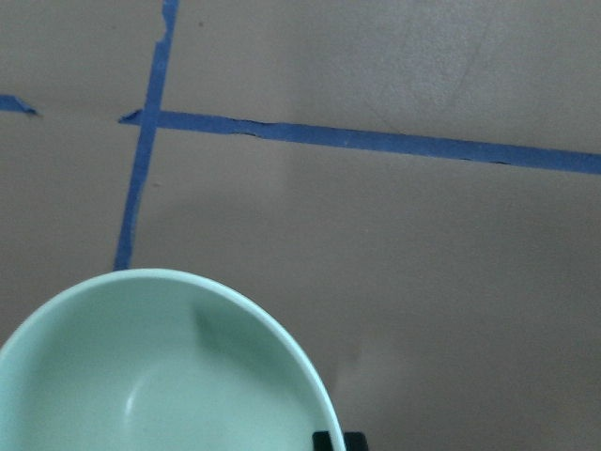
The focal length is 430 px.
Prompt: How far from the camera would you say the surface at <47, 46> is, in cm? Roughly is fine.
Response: about 26 cm

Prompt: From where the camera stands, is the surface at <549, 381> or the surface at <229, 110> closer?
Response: the surface at <549, 381>

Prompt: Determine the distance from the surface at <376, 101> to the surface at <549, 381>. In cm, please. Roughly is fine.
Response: about 16 cm

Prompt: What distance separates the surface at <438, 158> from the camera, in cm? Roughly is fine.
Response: about 22 cm

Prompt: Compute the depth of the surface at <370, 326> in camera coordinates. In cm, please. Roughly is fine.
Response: about 22 cm

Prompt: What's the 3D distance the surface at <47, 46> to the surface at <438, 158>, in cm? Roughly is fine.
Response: about 24 cm

